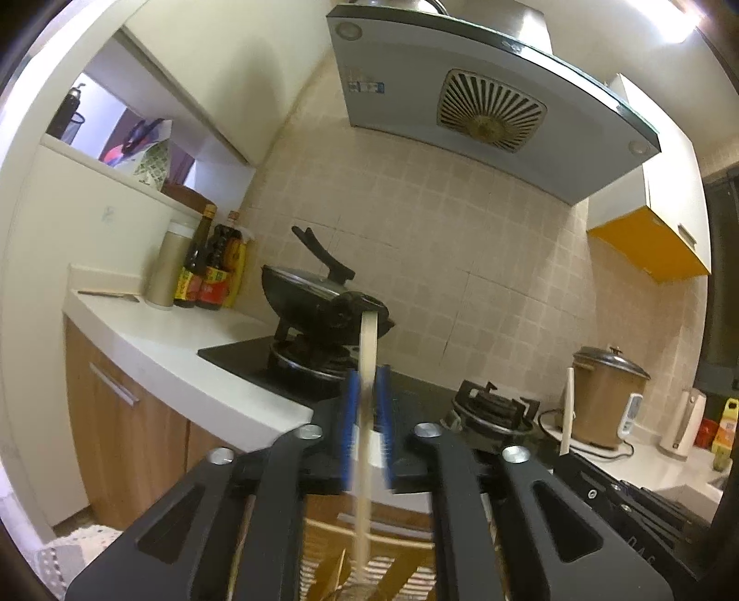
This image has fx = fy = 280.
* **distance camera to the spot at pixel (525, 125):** 0.62m
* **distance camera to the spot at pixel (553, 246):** 0.85m
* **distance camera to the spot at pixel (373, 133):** 0.90m
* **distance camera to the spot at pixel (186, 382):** 0.29m
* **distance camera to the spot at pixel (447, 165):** 0.88m
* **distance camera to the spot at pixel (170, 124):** 0.55m
